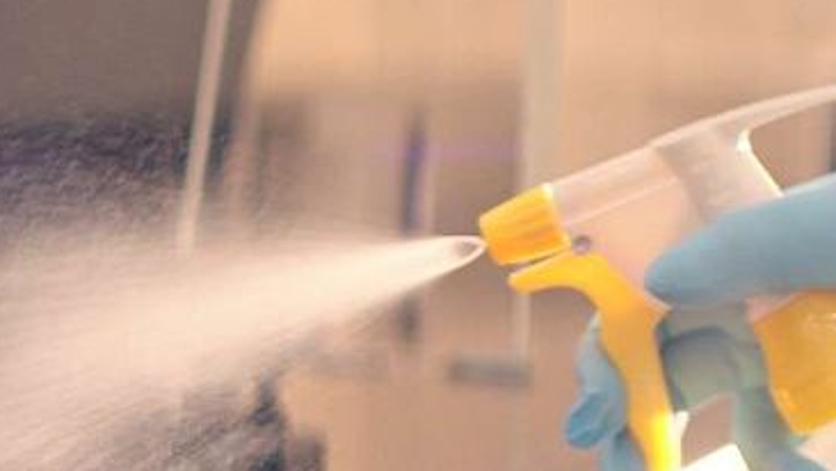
Q: By how much does the camera's distance to the spot at pixel (81, 424) exceed its distance to the yellow spray nozzle located at (617, 321)? Answer in a sentence.
A: The range offset of the spot at pixel (81, 424) beyond the yellow spray nozzle located at (617, 321) is 181 mm.
Q: What depth does the camera see the spot at pixel (681, 220) at? Answer in a sentence.
A: The distance from the camera to the spot at pixel (681, 220) comes out to 611 mm.
Q: How far is the spot at pixel (631, 382) from the yellow spray nozzle located at (617, 321)? Answer in a sentence.
A: The spot at pixel (631, 382) and the yellow spray nozzle located at (617, 321) sit about 16 mm from each other.
Q: Along the viewing direction, how far away is the spot at pixel (512, 241)? Answer in a sentence.
A: The depth of the spot at pixel (512, 241) is 614 mm.
Q: What's the depth to the spot at pixel (631, 382)? Answer in a sentence.
A: The depth of the spot at pixel (631, 382) is 603 mm.
Q: What is the true 3D distance from the spot at pixel (81, 424) to the spot at pixel (681, 220)? Answer in a sentence.
A: As the crow flies, the spot at pixel (81, 424) to the spot at pixel (681, 220) is 243 mm.
